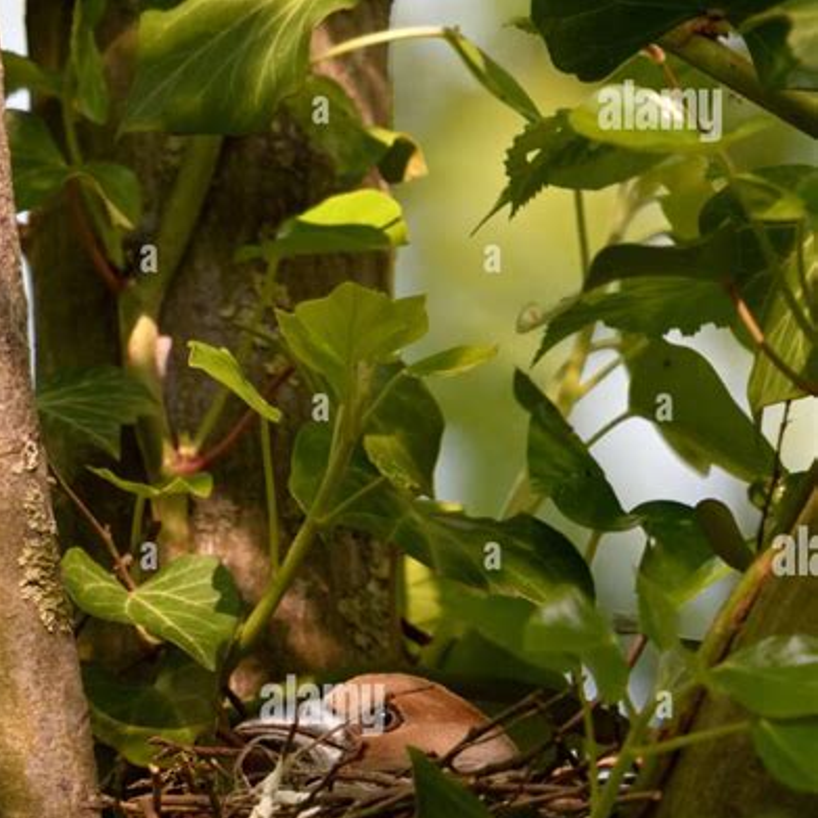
| the ivy stem located at 302,534 breadth (cm) | 0.4 |
| distance from camera to the ivy stem located at 302,534 (cm) | 62.3 |
| dist the bird on nest located at 360,745 to the ivy stem located at 302,534 (cm) | 5.5 |
| the bird on nest located at 360,745 distance from lens (cm) | 64.3 |
